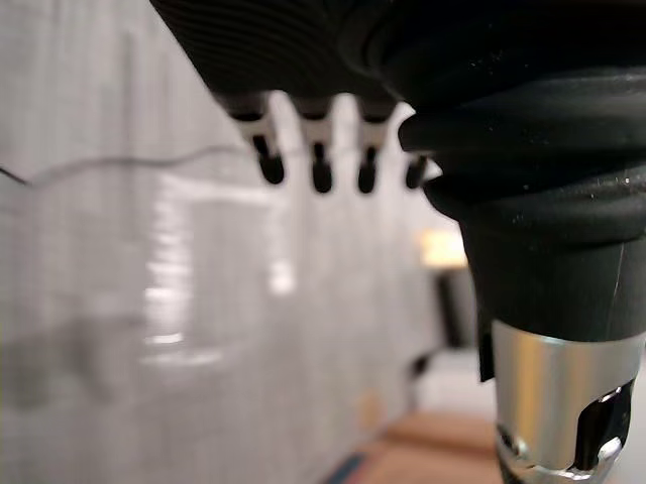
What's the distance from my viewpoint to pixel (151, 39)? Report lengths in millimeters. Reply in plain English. The z-distance from the camera to pixel (151, 39) is 647 mm.
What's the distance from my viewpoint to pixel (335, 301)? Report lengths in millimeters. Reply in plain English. The z-distance from the camera to pixel (335, 301) is 1020 mm.
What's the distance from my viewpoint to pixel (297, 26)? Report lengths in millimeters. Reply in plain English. The z-distance from the camera to pixel (297, 26) is 90 mm.
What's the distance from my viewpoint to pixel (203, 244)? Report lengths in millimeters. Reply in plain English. The z-distance from the camera to pixel (203, 244) is 691 mm.
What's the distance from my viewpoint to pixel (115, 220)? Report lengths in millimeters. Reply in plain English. The z-distance from the camera to pixel (115, 220) is 562 mm.
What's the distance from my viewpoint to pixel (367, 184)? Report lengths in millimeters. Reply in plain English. The z-distance from the camera to pixel (367, 184) is 212 mm.
